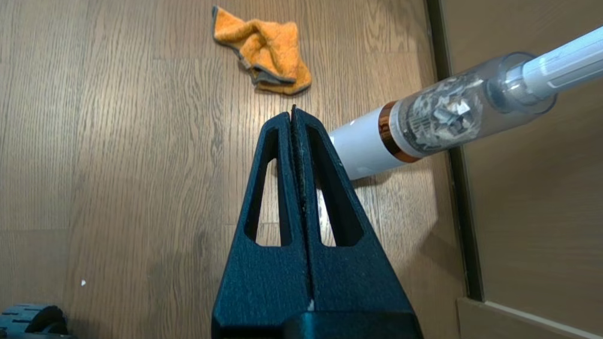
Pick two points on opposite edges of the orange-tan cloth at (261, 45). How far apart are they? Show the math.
Real span: about 10.9 cm
Edge pixels: (254, 84), (267, 21)
Span in the image = sqrt((267 - 254)^2 + (84 - 21)^2) = 64 px
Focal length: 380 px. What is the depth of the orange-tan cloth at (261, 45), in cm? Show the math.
Distance from the camera = focal length * real span / span in the image = 380 * 10.9 / 64 = 64.7 cm
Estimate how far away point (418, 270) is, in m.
0.593
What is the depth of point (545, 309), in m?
0.416
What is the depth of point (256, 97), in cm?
66.5
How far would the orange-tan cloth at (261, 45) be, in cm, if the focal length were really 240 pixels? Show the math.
Distance from the camera = focal length * real span / span in the image = 240 * 10.9 / 64 = 40.9 cm
